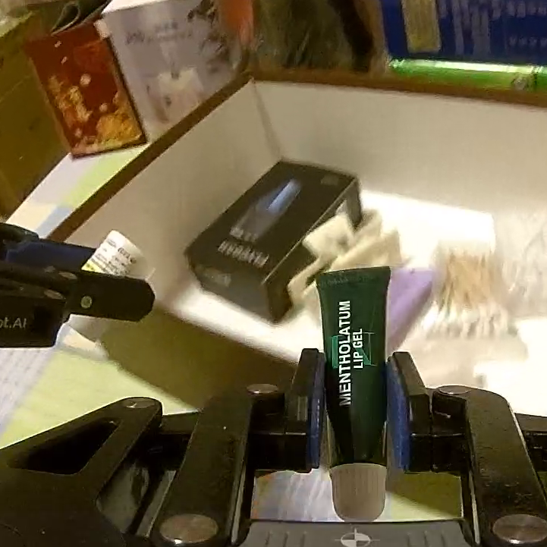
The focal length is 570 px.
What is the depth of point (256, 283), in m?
0.38
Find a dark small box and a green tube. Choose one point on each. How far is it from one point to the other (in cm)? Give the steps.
Dark small box: at (248, 256), depth ≈ 39.8 cm
Green tube: at (353, 294), depth ≈ 12.3 cm
Gap across the image ≈ 7.4 cm
Depth gap = 39.8 − 12.3 = 27.5 cm
Distance = √(gap across the image² + depth gap²) = √(7.4² + 27.5²) = 28.5 cm
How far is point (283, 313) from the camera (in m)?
0.41
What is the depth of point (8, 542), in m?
0.05
